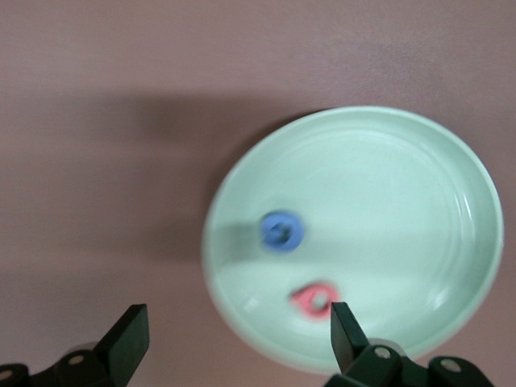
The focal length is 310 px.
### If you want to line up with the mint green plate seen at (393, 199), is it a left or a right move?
right

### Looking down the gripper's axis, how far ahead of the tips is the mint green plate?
6.3 cm

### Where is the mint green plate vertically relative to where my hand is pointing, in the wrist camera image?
up: 4.9 cm

